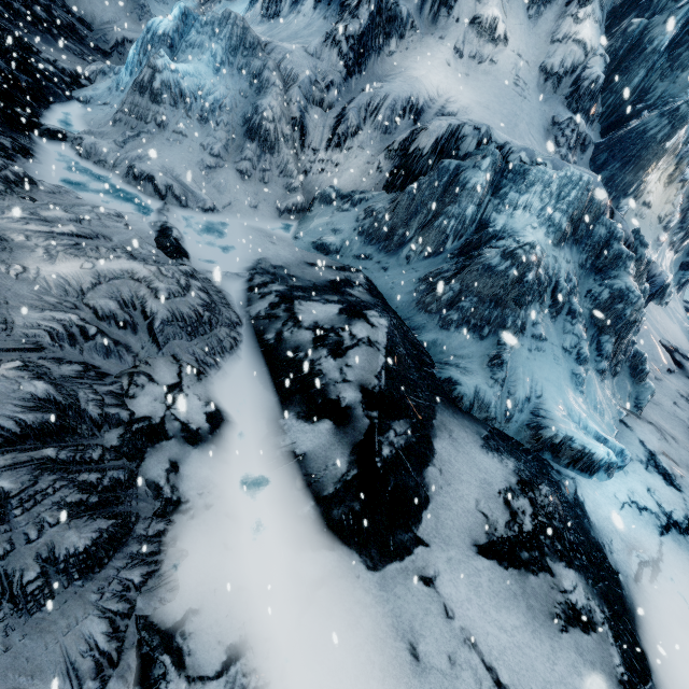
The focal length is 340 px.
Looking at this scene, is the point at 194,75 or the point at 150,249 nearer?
the point at 150,249

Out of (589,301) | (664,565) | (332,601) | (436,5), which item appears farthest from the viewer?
(436,5)

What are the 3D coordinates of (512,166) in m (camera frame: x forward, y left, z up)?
(11.12, -5.44, 5.75)

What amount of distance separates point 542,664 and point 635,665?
79.3 inches

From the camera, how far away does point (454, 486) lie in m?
6.21

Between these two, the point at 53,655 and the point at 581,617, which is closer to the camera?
the point at 53,655

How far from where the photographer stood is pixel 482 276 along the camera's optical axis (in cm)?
945

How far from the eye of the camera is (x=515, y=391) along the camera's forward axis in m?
8.77

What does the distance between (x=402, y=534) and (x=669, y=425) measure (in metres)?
12.5

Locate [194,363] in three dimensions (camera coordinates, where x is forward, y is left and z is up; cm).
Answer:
(640, 279, -35)

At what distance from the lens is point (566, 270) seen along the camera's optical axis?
10836mm

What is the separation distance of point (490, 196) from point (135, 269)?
10.5 metres

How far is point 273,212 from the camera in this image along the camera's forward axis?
12.5 metres

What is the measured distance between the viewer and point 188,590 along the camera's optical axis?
4.25 meters

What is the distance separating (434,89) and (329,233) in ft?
31.6

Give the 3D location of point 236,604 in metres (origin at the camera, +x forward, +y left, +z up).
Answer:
(4.36, 1.37, -3.29)

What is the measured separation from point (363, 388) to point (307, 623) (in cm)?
365

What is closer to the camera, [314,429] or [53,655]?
[53,655]

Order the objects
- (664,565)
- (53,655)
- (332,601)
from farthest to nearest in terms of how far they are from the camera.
(664,565)
(332,601)
(53,655)

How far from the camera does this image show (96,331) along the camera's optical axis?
551 cm

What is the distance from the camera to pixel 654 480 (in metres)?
9.12

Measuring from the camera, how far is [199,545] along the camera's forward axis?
464 cm

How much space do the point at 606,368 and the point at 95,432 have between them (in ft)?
43.2
